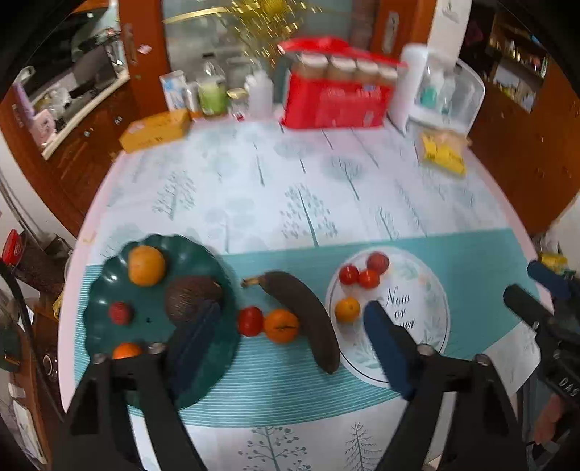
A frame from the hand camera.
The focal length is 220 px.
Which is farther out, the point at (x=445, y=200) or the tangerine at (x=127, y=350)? It would be the point at (x=445, y=200).
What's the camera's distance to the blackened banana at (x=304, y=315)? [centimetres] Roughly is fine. I'd say 24 cm.
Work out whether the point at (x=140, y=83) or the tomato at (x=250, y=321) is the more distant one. My answer is the point at (x=140, y=83).
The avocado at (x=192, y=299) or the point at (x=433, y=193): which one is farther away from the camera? Probably the point at (x=433, y=193).
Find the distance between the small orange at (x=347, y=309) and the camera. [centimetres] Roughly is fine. The camera is 24 cm from the small orange at (x=347, y=309).
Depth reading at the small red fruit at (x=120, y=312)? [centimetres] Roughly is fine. 22 cm.
